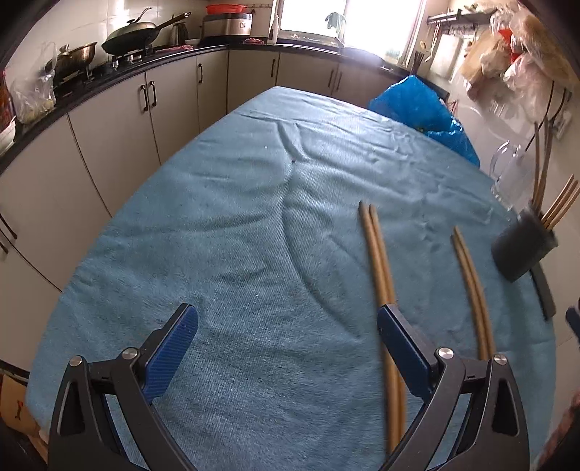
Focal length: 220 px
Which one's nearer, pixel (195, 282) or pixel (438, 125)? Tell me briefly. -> Comparing pixel (195, 282) and pixel (438, 125), the smaller distance from the camera belongs to pixel (195, 282).
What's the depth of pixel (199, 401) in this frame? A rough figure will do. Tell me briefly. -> Pixel (199, 401) sits 10 centimeters from the camera.
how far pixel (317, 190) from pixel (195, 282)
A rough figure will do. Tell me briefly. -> The distance of pixel (317, 190) from pixel (195, 282) is about 15 centimeters.
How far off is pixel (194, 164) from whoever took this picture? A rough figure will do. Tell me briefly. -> Seen from the camera, pixel (194, 164) lies at a depth of 22 centimeters.
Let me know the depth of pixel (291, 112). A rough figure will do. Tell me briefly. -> Pixel (291, 112) sits 35 centimeters from the camera.
